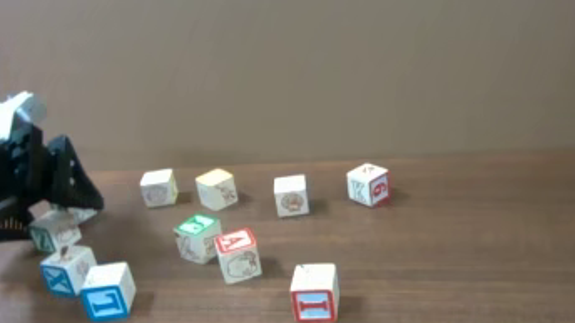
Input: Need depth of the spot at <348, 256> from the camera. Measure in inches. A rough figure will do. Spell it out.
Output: eighteen inches
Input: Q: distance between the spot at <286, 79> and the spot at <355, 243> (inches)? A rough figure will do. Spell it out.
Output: nine inches
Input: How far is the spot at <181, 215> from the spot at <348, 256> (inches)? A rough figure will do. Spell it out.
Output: eight inches
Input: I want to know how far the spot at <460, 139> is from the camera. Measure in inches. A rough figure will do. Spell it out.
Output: twenty-four inches
